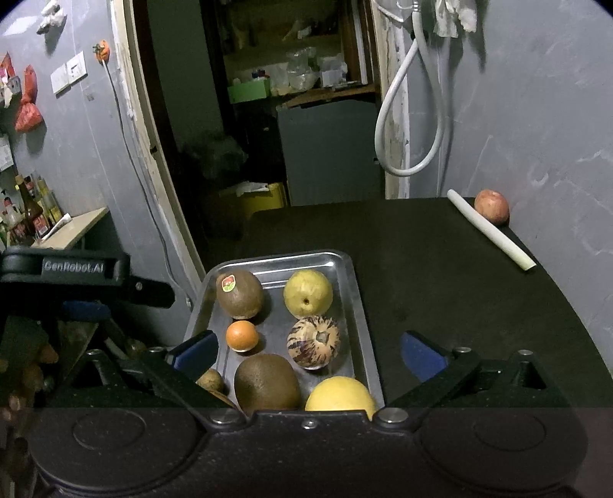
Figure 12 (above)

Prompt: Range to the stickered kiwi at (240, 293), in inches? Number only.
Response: 12.9

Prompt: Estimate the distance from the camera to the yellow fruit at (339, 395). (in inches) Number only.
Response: 7.8

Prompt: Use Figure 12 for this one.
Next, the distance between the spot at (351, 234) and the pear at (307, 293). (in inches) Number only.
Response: 7.9

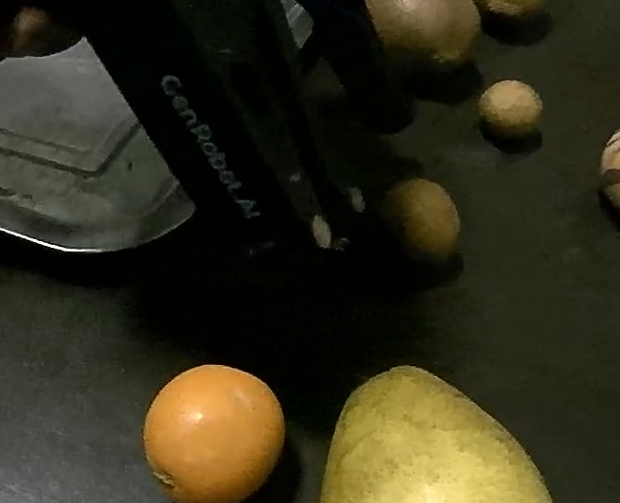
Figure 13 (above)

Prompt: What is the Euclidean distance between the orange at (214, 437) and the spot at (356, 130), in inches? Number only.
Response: 6.6

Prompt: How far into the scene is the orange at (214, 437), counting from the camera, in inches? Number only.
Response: 6.2

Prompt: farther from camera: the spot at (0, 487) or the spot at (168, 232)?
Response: spot at (168, 232)

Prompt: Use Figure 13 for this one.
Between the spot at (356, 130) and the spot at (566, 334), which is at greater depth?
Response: spot at (356, 130)

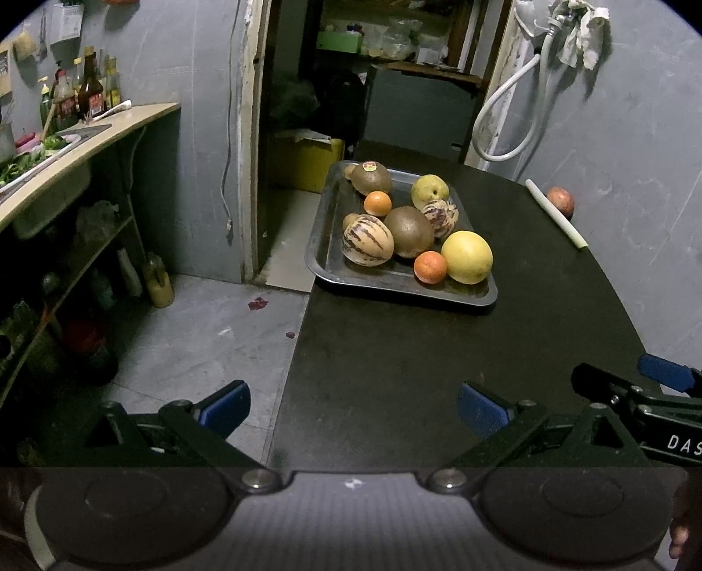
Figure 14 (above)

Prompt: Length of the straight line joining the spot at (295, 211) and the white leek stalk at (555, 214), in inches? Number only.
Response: 57.8

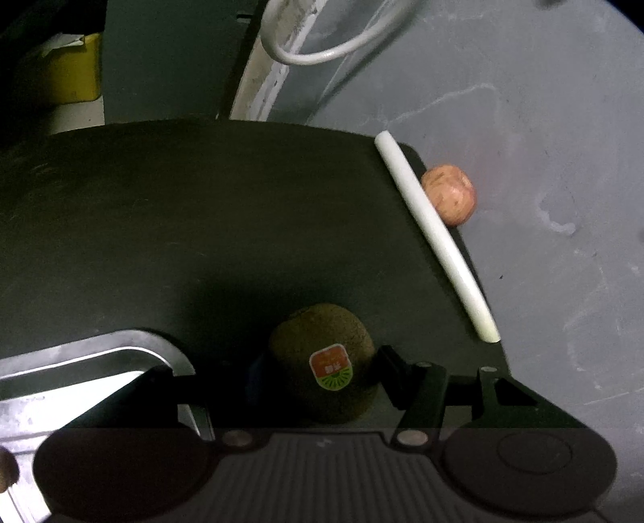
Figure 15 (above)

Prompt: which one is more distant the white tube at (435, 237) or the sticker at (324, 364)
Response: white tube

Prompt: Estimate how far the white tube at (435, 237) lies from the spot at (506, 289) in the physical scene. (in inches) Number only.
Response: 4.4

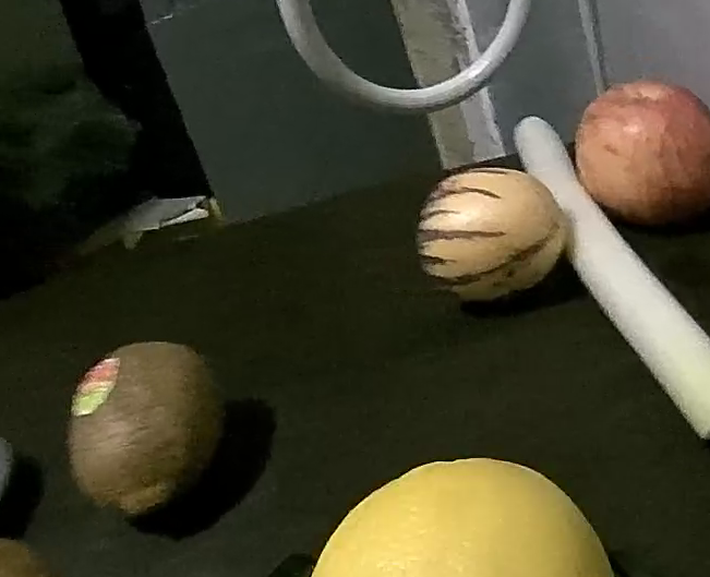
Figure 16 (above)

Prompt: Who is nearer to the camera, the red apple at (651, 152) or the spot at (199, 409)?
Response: spot at (199, 409)

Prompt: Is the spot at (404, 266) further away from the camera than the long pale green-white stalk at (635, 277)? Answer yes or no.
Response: Yes.

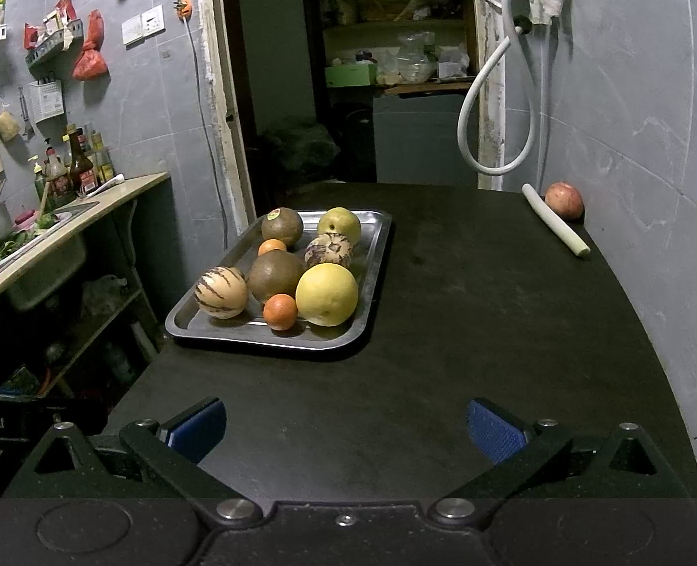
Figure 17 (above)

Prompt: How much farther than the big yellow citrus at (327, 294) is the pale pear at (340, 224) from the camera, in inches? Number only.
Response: 4.9

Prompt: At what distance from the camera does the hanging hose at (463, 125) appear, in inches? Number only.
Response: 28.7

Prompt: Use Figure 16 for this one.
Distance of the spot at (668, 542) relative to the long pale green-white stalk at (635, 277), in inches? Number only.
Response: 3.8

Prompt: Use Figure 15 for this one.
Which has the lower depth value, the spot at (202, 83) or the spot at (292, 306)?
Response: spot at (292, 306)

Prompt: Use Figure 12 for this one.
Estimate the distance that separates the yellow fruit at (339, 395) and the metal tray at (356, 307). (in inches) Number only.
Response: 5.4

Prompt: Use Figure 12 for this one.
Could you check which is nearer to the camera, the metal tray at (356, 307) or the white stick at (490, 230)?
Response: metal tray

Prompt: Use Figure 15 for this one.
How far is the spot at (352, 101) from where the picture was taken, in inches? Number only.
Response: 18.1

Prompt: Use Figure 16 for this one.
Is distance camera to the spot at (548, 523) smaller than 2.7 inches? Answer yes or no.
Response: No.

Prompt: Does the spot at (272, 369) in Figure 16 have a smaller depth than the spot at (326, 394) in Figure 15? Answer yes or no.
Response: No.

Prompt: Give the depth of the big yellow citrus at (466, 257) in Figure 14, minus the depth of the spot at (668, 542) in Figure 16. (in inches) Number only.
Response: 5.1

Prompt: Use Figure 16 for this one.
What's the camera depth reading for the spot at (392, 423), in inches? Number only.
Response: 10.8

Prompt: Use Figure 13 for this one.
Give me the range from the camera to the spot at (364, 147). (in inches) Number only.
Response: 11.3

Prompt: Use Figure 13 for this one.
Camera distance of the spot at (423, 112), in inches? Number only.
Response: 12.2

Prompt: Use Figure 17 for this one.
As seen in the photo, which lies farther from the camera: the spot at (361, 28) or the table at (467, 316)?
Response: spot at (361, 28)

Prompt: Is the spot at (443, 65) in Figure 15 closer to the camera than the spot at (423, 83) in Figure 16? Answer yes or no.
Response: Yes.

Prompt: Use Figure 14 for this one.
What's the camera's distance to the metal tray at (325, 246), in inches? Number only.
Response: 14.0

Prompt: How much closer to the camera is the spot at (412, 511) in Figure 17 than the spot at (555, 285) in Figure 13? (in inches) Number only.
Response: 7.9

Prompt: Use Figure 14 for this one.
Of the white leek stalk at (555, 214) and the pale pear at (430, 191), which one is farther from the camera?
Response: white leek stalk

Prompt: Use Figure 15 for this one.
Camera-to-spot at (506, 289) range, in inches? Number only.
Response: 11.8

